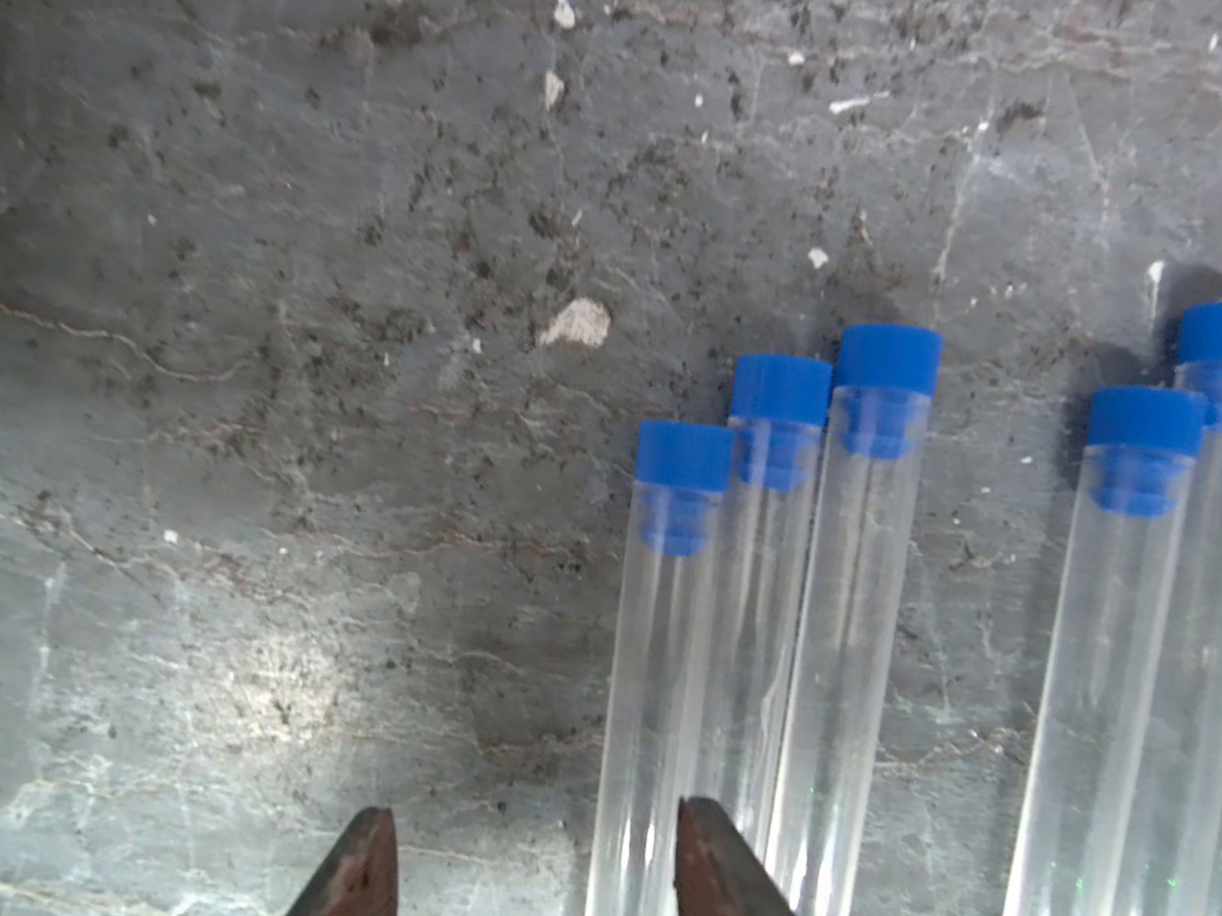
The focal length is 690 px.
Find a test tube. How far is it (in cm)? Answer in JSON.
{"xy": [1146, 424], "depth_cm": 11.8}
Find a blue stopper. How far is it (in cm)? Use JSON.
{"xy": [888, 356], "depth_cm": 11.4}
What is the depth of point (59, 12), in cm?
11.5
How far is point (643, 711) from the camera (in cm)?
12.6
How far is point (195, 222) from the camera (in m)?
0.118
